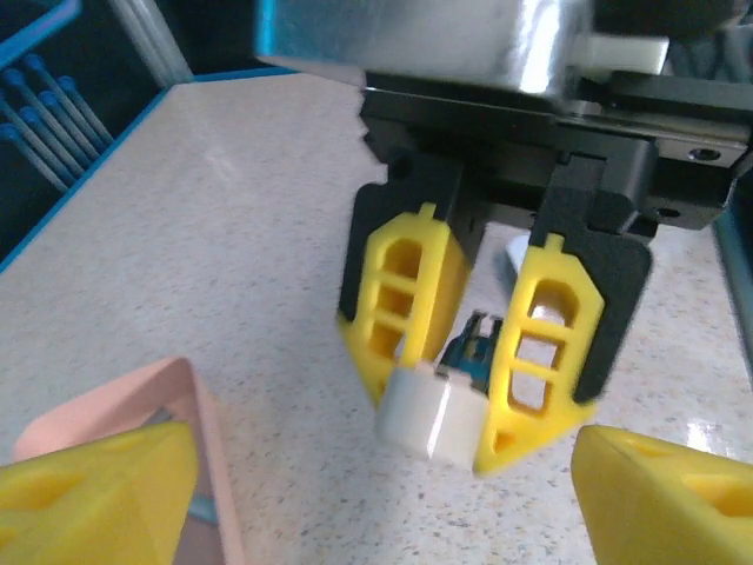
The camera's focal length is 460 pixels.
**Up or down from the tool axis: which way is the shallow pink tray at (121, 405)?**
down

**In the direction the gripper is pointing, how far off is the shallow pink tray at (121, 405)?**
190mm

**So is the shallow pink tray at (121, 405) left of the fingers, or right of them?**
left

